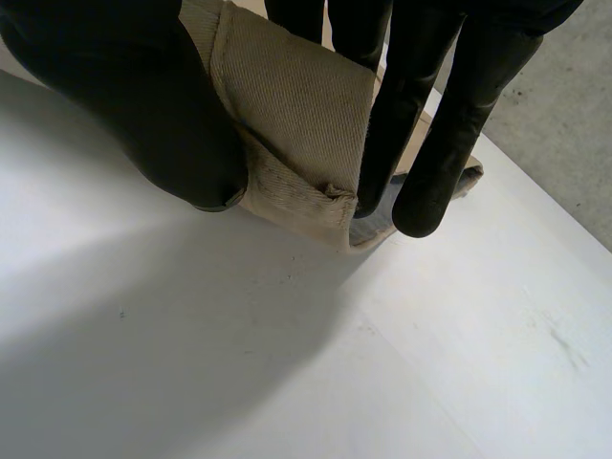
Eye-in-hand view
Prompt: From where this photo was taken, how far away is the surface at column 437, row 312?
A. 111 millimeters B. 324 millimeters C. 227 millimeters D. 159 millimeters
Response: C.

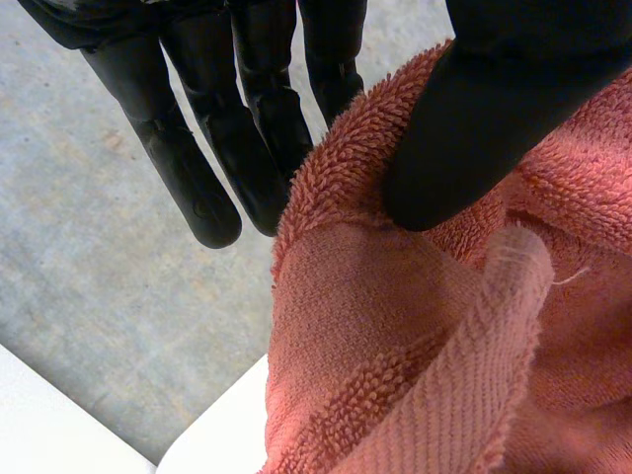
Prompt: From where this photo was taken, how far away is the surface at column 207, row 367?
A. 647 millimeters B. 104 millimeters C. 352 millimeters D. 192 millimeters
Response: A.

